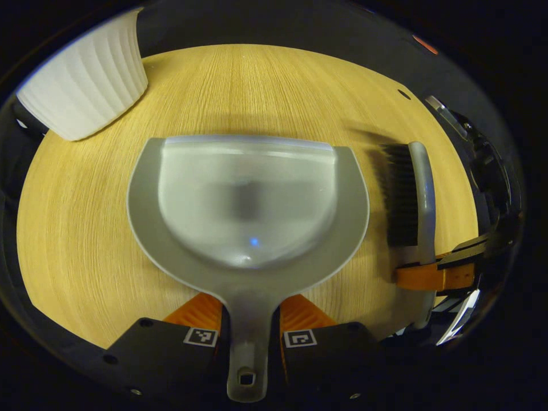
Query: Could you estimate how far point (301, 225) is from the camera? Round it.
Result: 0.16 m
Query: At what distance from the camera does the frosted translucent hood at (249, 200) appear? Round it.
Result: 0.15 m
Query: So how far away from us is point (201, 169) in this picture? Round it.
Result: 0.15 m
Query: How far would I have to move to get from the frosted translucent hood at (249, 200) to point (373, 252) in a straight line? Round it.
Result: 0.15 m
